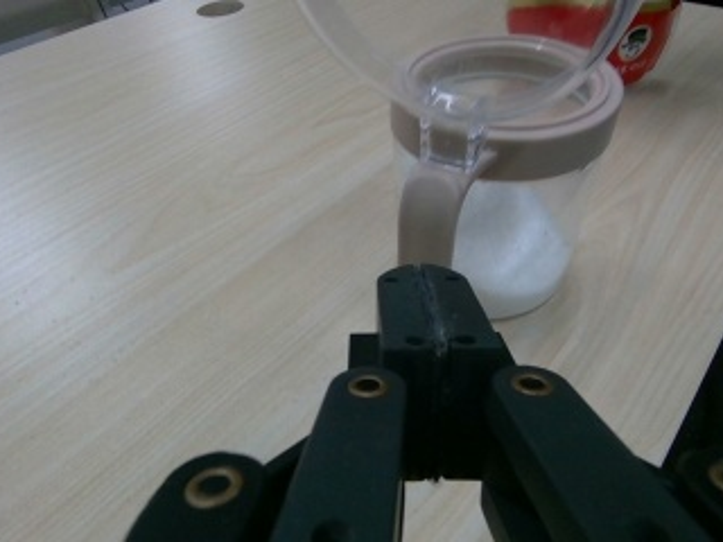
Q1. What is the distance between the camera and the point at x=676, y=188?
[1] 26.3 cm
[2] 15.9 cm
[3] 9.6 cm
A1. [1]

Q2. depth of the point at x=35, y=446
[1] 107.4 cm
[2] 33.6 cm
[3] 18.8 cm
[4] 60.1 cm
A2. [3]

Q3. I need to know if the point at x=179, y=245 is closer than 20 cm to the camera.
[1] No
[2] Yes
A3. [1]

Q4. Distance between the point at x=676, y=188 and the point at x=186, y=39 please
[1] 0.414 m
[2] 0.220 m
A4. [1]

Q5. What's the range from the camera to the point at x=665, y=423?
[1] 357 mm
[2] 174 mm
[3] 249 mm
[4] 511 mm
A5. [2]

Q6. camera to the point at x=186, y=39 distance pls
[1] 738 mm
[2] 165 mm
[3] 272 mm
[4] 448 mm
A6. [4]

